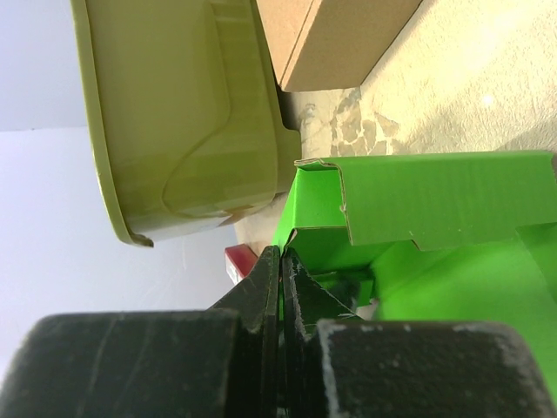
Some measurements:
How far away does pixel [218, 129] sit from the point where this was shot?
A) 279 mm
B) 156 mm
A

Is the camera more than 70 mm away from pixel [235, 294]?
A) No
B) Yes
B

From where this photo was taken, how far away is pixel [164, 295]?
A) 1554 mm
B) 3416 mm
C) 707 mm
C

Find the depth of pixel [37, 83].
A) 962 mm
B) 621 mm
B

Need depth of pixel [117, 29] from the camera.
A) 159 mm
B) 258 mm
B

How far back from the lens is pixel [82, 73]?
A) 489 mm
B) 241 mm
B

